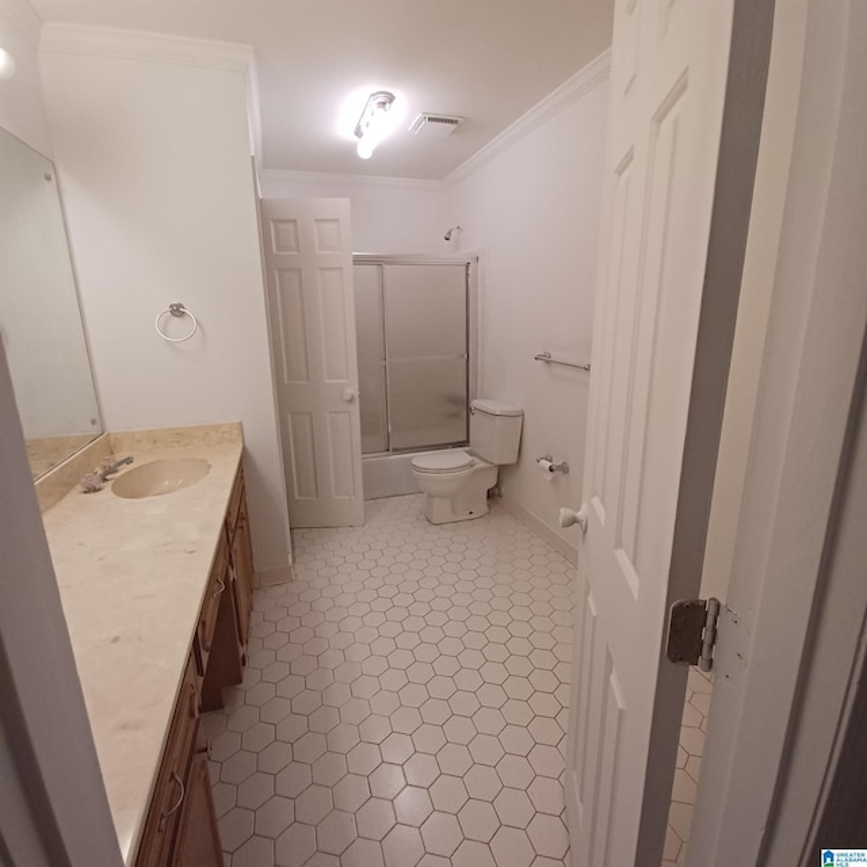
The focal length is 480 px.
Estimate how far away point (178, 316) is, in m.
2.140
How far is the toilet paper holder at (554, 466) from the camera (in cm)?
274.8
